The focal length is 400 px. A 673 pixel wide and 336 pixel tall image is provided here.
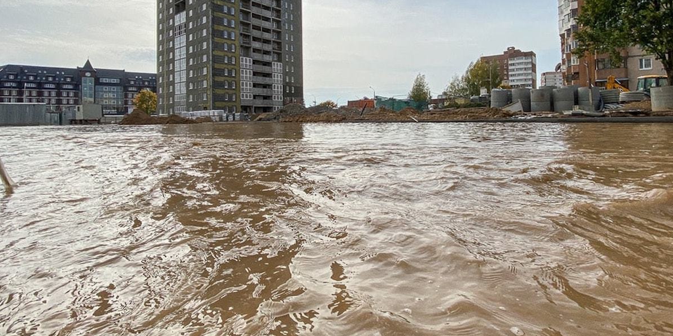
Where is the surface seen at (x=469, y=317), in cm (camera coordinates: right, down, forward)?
(54, 61, 160)

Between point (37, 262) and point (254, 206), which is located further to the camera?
point (254, 206)

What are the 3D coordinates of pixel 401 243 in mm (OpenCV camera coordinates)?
(420, 487, 2560)

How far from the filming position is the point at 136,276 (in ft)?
7.48

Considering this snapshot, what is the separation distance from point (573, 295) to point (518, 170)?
370 centimetres

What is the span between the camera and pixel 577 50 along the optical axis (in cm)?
2128

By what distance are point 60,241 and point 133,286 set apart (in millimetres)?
1277

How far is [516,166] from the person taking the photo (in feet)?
18.0

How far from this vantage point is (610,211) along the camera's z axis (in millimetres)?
2975

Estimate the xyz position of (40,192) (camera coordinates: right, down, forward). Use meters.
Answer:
(-3.55, 0.30, 5.04)

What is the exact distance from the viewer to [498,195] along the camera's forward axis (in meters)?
3.76

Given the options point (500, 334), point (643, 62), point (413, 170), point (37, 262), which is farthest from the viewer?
point (643, 62)

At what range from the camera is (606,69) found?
46389mm

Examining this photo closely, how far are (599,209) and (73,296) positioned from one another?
353cm

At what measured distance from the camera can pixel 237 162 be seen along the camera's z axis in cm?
744

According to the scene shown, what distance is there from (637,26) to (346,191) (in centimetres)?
2042

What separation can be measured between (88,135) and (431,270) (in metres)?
20.7

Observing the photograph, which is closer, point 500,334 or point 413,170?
point 500,334

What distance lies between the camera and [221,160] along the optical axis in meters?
7.80

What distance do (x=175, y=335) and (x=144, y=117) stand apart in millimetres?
45727

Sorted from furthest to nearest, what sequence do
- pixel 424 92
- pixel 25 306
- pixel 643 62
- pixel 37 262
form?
pixel 424 92, pixel 643 62, pixel 37 262, pixel 25 306

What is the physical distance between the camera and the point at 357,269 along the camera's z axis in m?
2.19

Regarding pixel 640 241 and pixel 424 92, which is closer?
pixel 640 241
